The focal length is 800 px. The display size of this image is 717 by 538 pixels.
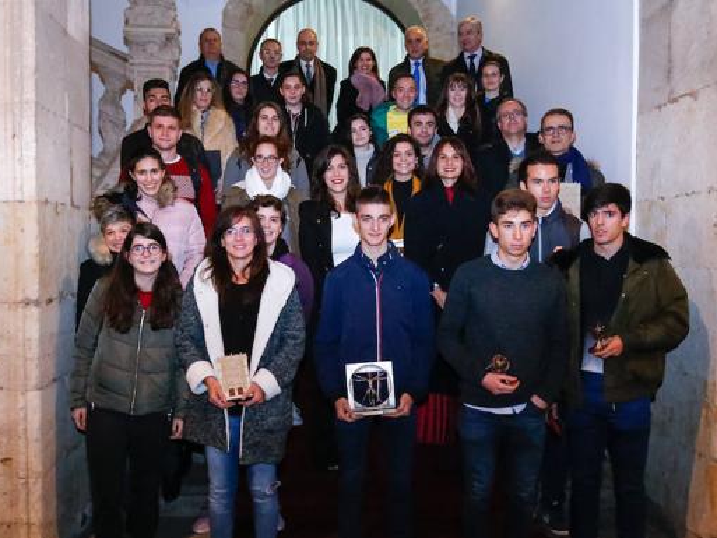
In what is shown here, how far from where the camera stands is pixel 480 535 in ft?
10.3

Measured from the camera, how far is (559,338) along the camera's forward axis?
3.11 m

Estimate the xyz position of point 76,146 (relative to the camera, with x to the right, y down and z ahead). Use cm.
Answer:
(-136, -59, 390)

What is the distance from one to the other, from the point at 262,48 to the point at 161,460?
4.03 m

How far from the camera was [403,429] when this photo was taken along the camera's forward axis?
3.29 metres

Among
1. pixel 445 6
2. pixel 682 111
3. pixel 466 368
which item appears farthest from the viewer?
pixel 445 6

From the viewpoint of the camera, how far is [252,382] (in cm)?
310

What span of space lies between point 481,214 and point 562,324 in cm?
110

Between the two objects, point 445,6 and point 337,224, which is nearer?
point 337,224

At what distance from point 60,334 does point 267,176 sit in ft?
4.47

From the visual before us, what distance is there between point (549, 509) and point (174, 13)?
4957 millimetres

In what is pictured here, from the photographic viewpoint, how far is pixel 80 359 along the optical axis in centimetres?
338

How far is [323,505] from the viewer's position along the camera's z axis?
4.05 metres

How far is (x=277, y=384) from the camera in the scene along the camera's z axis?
3123mm

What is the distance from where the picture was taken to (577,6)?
18.2ft

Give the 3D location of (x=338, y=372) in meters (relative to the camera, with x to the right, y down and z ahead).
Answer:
(-0.08, 0.42, 3.29)

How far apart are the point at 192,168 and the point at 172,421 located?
5.22ft

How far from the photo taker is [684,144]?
3696 mm

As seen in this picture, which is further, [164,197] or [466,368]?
[164,197]

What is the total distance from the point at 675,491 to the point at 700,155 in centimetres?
157

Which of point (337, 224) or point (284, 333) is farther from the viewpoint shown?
point (337, 224)

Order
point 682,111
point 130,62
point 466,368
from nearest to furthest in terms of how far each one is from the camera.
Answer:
point 466,368
point 682,111
point 130,62

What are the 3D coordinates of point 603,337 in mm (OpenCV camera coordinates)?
(963, 269, 3143)
